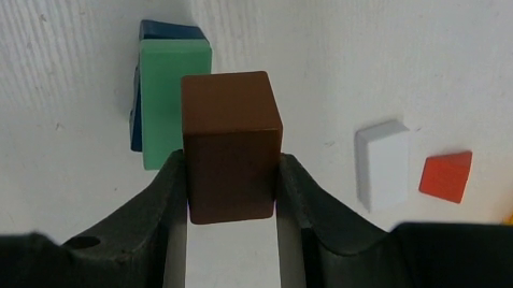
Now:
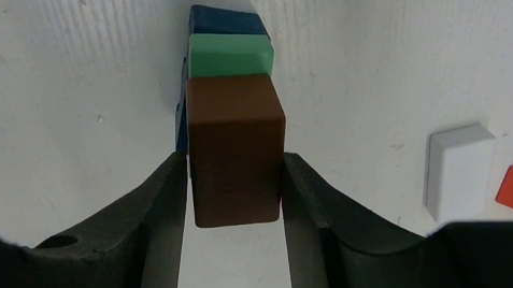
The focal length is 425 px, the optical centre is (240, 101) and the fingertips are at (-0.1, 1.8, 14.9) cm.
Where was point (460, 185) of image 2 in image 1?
[385, 175]
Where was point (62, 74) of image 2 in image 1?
[24, 85]
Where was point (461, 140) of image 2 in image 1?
[383, 135]
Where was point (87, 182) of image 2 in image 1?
[46, 190]
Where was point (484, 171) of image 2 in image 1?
[404, 163]
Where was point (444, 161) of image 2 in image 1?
[370, 155]
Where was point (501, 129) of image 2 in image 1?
[415, 124]
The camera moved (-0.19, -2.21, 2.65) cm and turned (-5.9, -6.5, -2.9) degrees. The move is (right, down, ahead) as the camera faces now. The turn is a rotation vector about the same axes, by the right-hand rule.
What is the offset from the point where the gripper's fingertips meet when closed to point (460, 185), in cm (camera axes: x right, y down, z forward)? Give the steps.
Match in image 1: (385, 175)
Lens distortion: small
Without the rotation = (385, 175) rotated by (5.9, 6.5, 2.9) degrees = (436, 142)
Parallax in y = 142 - 185 = -43 px
Pixels from centre = 142 - 101 = 41 px
Depth = (focal length * move down - pixels from centre * move ahead) / parallax = (425 * (-2.21) - 41 * 2.65) / (-43) = (-939.25 - 108.65) / (-43) = -1047.9 / (-43) = 24.4 cm
Right of the camera ~ 12.8 cm
Down from the camera ~ 4.9 cm
Offset = (right, down, depth) - fingertips = (12.8, 4.9, 24.4) - (-0.1, 1.8, 14.9) = (12.9, 3.1, 9.5) cm
Between the fingers? no
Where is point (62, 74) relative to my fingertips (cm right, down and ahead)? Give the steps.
Match in image 1: (24, 85)
Lens distortion: small
Without the rotation = (24, 85) rotated by (5.9, 6.5, 2.9) degrees = (82, 33)
Parallax in y = 33 - 74 = -41 px
Pixels from centre = 33 - 101 = -68 px
Depth = (focal length * move down - pixels from centre * move ahead) / parallax = (425 * (-2.21) - (-68) * 2.65) / (-41) = (-939.25 - (-180.2)) / (-41) = -759.05 / (-41) = 18.5 cm
Right of the camera = (x - centre x) * depth / focal length = (62 - 240) * 18.5 / 425 = -7.7 cm
Down from the camera = (y - centre y) * depth / focal length = (74 - 101) * 18.5 / 425 = -1.2 cm
Offset = (right, down, depth) - fingertips = (-7.7, -1.2, 18.5) - (-0.1, 1.8, 14.9) = (-7.6, -3.0, 3.6) cm
Between the fingers? no
